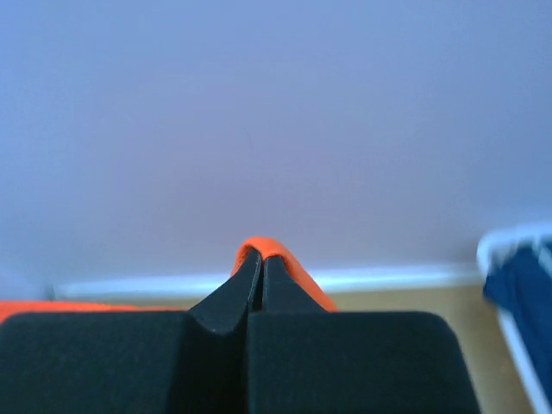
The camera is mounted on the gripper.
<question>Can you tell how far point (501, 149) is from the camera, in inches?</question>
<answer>15.1 inches</answer>
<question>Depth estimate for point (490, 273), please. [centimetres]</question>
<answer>44.5 centimetres</answer>
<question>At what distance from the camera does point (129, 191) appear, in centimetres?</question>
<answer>50.2 centimetres</answer>
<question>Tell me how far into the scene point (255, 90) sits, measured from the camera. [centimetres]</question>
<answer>35.5 centimetres</answer>
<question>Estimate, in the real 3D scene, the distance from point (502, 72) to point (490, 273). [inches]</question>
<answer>10.2 inches</answer>
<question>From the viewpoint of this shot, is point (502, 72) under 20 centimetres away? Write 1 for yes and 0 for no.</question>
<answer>0</answer>
